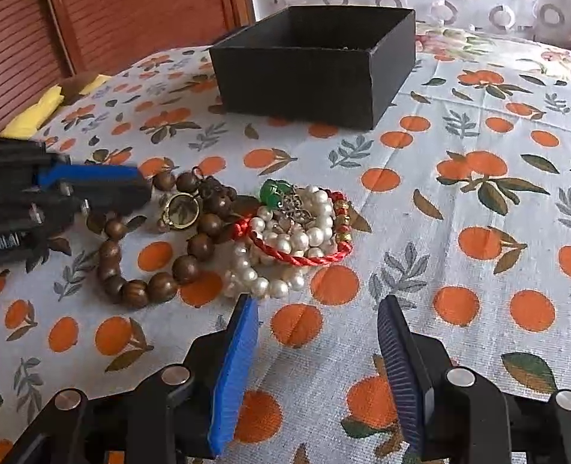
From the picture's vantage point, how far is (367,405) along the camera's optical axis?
0.388 ft

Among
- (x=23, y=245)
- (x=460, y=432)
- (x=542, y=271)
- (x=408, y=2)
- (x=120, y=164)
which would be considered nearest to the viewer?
(x=460, y=432)

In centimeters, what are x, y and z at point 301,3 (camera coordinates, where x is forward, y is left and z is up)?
(198.8, -7.3, 141.9)

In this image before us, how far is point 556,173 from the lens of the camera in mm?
178

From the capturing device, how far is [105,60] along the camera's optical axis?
2.873 ft

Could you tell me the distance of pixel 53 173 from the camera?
6.55 inches

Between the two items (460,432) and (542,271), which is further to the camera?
(542,271)

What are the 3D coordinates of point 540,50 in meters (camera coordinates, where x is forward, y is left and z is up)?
(0.913, -0.849, 0.608)

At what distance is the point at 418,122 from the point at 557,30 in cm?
200.4

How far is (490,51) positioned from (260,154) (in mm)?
1092

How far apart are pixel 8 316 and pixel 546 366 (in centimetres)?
27.6

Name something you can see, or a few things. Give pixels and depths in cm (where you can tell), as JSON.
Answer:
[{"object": "pearl strand", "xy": [286, 245]}, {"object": "gold ring", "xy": [180, 210]}, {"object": "orange-print bedspread", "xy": [529, 230], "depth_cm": 15.5}]

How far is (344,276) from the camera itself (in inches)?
6.27

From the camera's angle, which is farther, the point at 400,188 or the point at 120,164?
the point at 120,164

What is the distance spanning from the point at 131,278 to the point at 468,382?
0.163 m

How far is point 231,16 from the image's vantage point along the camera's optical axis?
1.284 metres

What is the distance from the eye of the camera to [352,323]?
0.143m

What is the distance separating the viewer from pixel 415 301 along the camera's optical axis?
14.4cm
